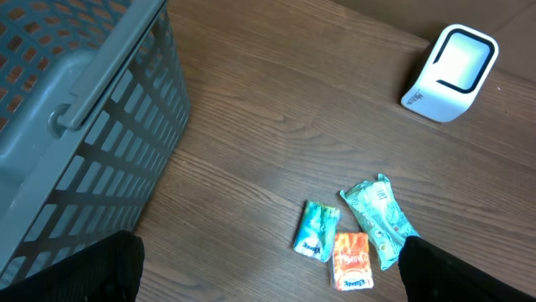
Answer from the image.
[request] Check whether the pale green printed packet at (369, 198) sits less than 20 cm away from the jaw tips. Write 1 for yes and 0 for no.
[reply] 0
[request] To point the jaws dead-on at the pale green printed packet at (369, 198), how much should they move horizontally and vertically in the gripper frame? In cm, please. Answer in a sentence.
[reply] You'd move 15.0 cm right and 16.8 cm down.
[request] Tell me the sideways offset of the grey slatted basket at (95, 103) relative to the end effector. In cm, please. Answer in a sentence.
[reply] That's 10.3 cm left.
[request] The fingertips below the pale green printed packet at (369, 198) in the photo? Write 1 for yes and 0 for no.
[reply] 1.
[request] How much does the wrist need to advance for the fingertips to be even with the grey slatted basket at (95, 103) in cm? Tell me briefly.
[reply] About 8.8 cm along the axis.
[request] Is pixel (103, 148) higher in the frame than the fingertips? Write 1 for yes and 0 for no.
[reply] 1.
